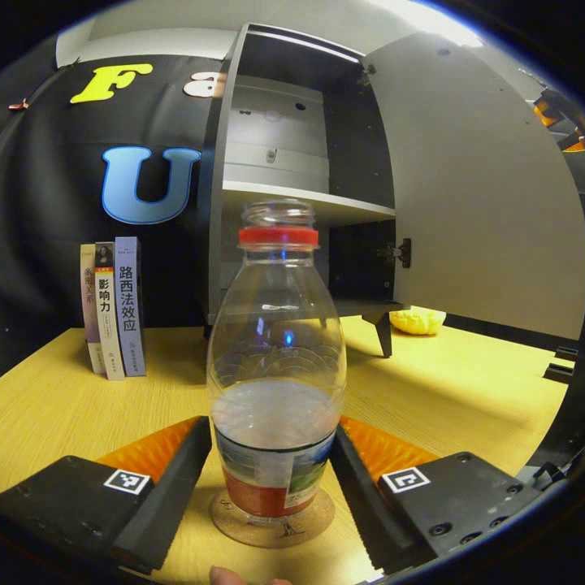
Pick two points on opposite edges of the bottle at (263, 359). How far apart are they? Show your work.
Physical size ≈ 5.7 cm
Edge pixels: (208, 359), (345, 359)
Apparent size = 345 − 208 = 137 px
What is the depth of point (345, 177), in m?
0.613
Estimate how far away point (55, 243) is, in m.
0.577
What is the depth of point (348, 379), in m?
0.413
